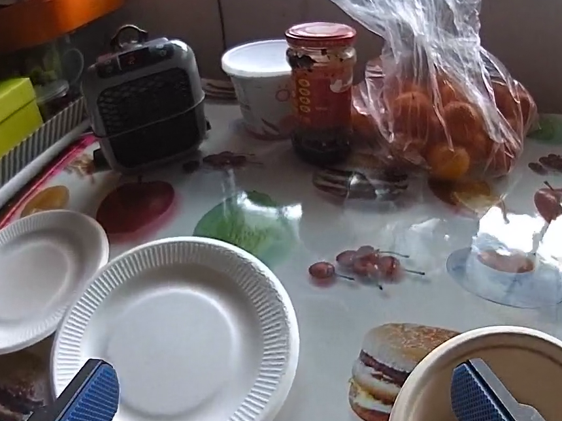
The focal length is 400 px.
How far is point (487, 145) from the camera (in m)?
0.338
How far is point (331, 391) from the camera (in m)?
0.237
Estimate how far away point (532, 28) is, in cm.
43.0
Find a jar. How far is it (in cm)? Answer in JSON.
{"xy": [321, 51], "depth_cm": 32.3}
